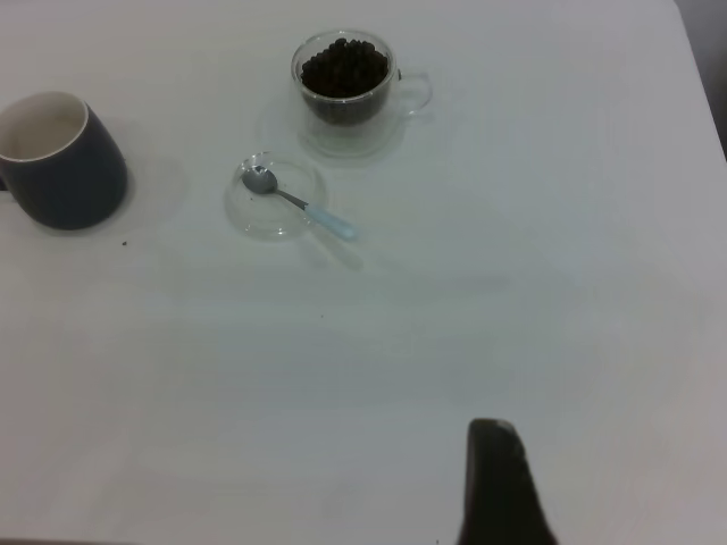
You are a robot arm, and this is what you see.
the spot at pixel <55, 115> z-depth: 54.3 cm
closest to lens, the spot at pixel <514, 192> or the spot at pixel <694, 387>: the spot at pixel <694, 387>
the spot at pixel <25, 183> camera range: 53.1 cm
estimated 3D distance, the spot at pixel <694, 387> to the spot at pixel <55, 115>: 51.2 cm
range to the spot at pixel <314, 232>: 56.2 cm
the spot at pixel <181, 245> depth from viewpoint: 56.1 cm
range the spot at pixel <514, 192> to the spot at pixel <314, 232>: 16.8 cm
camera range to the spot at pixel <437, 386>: 48.7 cm
